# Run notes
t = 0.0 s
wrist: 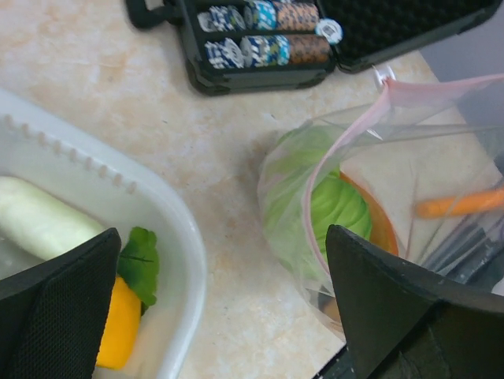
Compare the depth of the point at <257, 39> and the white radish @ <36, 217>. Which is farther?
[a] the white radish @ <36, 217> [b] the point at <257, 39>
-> b
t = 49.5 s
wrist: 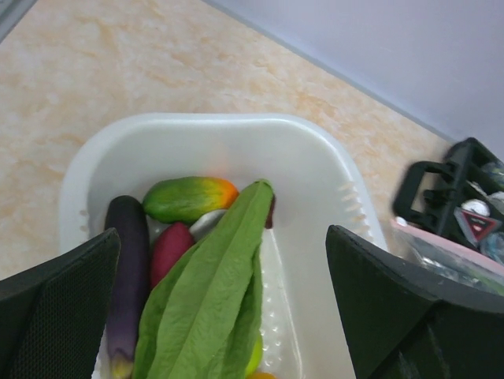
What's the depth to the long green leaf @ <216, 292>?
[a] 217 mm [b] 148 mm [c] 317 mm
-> c
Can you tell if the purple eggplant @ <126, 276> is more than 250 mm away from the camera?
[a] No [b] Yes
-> b
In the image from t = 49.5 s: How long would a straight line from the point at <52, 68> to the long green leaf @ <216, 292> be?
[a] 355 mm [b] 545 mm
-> a
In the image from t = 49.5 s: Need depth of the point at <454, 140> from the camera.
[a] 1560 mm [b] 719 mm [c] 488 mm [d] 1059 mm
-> b
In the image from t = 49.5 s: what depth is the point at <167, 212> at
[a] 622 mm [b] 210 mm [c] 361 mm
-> c
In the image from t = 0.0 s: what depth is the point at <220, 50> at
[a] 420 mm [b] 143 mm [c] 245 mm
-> a
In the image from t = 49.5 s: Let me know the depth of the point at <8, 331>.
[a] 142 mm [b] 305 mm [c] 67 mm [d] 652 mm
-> c
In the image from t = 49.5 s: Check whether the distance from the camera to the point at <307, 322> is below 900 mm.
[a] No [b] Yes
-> b
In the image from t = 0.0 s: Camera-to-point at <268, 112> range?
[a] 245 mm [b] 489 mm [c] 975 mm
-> b
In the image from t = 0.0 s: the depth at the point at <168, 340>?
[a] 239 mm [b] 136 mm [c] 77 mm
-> a
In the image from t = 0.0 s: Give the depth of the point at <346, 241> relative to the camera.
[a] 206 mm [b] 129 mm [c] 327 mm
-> b
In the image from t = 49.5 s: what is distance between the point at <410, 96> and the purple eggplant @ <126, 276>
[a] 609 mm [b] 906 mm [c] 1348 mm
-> a
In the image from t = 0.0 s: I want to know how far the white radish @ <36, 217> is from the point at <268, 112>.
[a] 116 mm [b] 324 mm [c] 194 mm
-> b
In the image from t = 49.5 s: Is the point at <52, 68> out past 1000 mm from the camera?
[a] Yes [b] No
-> b
